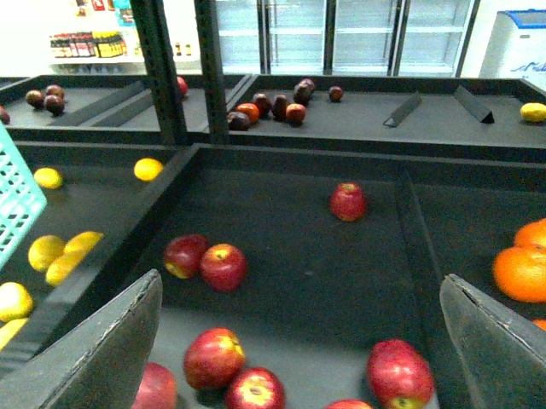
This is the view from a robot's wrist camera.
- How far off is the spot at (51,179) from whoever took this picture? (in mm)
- About 953 mm.
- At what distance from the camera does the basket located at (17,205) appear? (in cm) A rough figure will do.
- About 49 cm.
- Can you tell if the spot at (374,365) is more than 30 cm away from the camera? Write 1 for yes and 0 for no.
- 1
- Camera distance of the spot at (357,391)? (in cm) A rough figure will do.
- About 46 cm.
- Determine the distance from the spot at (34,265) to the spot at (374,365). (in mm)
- About 644 mm.
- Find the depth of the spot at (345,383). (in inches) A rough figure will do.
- About 19 in.
